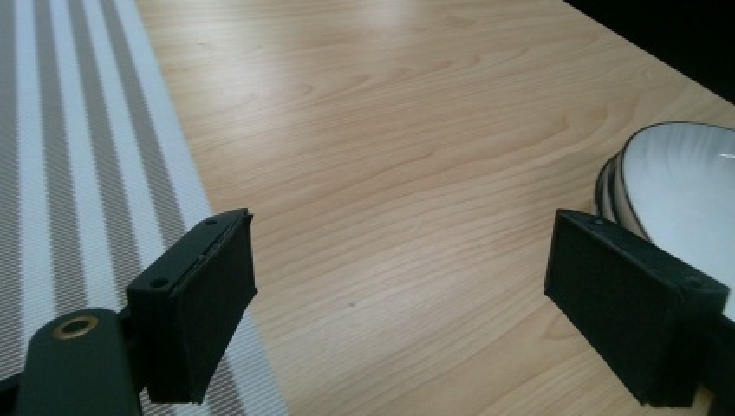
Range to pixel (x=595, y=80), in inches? 14.2 in
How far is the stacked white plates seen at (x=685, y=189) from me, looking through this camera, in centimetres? 23.3 cm
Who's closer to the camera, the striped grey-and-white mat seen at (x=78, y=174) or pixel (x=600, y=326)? pixel (x=600, y=326)
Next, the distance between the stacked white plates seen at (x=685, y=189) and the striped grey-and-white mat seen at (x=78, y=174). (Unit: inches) 14.0 in
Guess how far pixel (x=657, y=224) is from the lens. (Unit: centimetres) 21.8 cm
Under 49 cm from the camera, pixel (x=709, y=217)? yes
